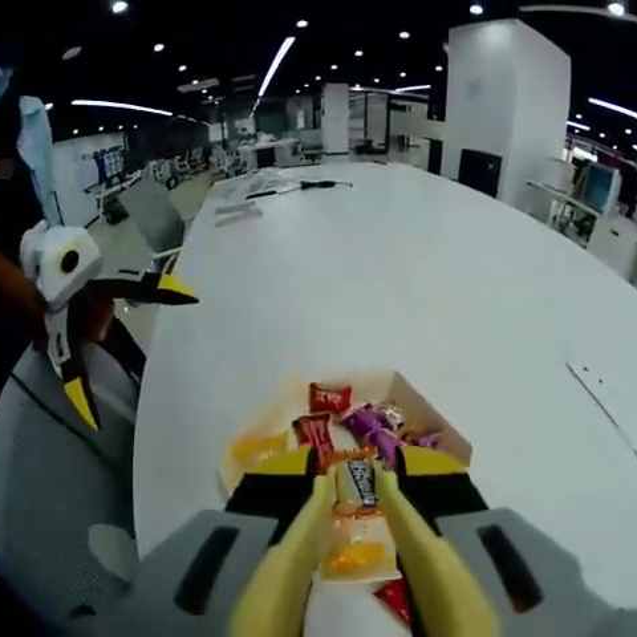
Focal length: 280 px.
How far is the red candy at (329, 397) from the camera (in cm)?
27.3
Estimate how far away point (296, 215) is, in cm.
72.9
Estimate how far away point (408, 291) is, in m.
0.448
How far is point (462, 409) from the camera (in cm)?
28.2
